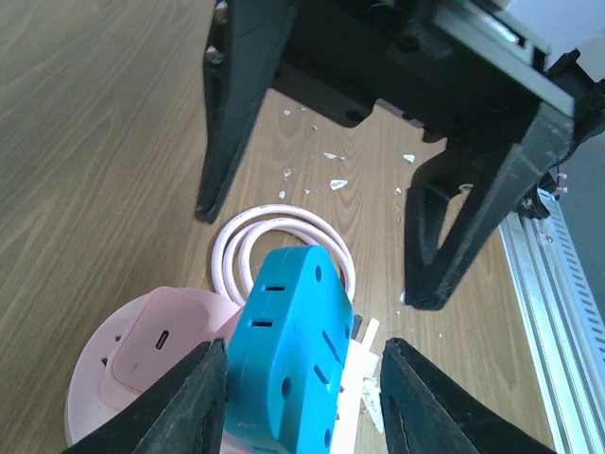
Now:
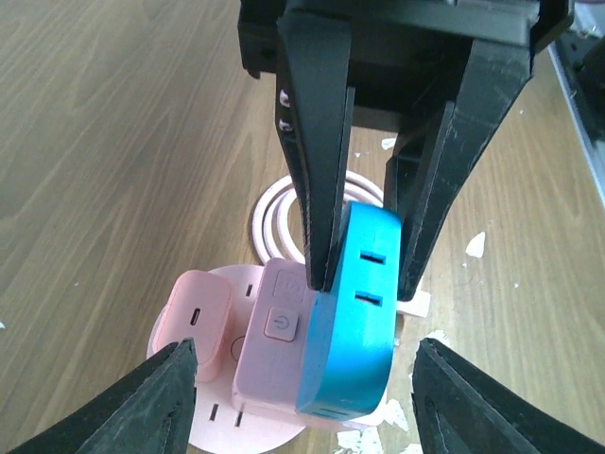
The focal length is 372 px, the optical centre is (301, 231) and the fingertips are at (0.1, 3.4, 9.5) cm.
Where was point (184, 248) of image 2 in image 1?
[115, 271]
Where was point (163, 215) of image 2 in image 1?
[92, 230]
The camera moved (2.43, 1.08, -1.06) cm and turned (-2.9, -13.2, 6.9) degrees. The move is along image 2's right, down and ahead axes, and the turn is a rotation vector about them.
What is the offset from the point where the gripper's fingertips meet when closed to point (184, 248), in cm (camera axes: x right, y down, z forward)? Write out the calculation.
Same point in image 1: (115, 271)
Lens distortion: small
Corrected for the turn = (115, 271) rotated by (2.9, 13.2, -6.9) degrees = (217, 265)
Parallax in x = 217 − 184 = 33 px
Pixels from centre = 217 − 301 = -84 px
Depth = (focal length × move right − pixels from centre × move ahead) ÷ parallax = (372 × 2.43 − (-84) × (-1.06)) ÷ 33 = (903.96 − 89.04) ÷ 33 = 814.92 ÷ 33 = 24.7 cm
Right of the camera = (x − centre x) × depth ÷ focal length = (184 − 301) × 24.7 ÷ 372 = -7.8 cm
Down from the camera = (y − centre y) × depth ÷ focal length = (248 − 231) × 24.7 ÷ 372 = 1.1 cm
Offset = (right, down, depth) − fingertips = (-7.8, 1.1, 24.7) − (0.1, 3.4, 9.5) = (-7.9, -2.3, 15.2) cm
Between the fingers? no
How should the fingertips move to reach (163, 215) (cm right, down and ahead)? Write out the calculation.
Same point in image 1: (92, 230)
Lens distortion: small
Corrected for the turn = (92, 230) rotated by (2.9, 13.2, -6.9) degrees = (193, 230)
Parallax in x = 193 − 163 = 30 px
Pixels from centre = 193 − 301 = -108 px
Depth = (focal length × move right − pixels from centre × move ahead) ÷ parallax = (372 × 2.43 − (-108) × (-1.06)) ÷ 30 = (903.96 − 114.48) ÷ 30 = 789.48 ÷ 30 = 26.3 cm
Right of the camera = (x − centre x) × depth ÷ focal length = (163 − 301) × 26.3 ÷ 372 = -9.8 cm
Down from the camera = (y − centre y) × depth ÷ focal length = (215 − 231) × 26.3 ÷ 372 = -1.1 cm
Offset = (right, down, depth) − fingertips = (-9.8, -1.1, 26.3) − (0.1, 3.4, 9.5) = (-9.9, -4.5, 16.8) cm
Between the fingers? no
